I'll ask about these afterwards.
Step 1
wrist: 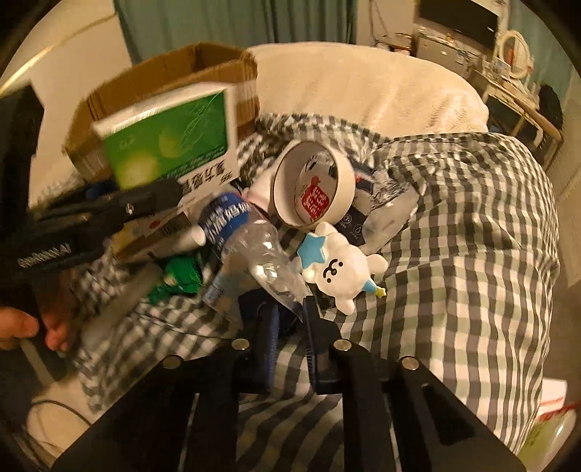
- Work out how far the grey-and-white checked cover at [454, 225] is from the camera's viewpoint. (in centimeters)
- Somewhere near 16.3 centimeters.
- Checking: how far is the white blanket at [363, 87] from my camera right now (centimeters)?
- Close to 34.3 centimeters.
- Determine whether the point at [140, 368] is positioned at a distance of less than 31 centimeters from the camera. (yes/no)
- yes
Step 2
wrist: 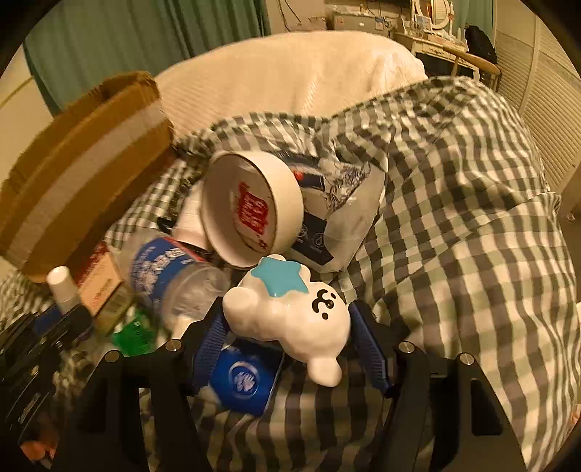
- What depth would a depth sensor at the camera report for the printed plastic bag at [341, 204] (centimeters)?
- I'd say 12.7 centimeters.
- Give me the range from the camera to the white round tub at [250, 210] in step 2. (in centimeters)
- 17.3 centimeters, roughly.
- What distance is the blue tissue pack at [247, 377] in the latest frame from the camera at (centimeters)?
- The depth is 11.8 centimeters.
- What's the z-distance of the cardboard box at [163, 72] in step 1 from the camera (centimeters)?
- 29.4 centimeters or so.
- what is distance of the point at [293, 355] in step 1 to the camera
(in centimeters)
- Depth: 14.7 centimeters.
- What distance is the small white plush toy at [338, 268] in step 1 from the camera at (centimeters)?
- Estimated at 16.3 centimeters.
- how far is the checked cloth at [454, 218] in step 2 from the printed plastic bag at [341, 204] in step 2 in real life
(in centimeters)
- Best guess: 8.5 centimeters.
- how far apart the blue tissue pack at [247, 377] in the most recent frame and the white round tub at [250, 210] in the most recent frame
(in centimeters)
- Roughly 12.1 centimeters in a straight line.
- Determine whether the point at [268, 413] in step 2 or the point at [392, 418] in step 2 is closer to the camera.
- The point at [392, 418] in step 2 is closest.
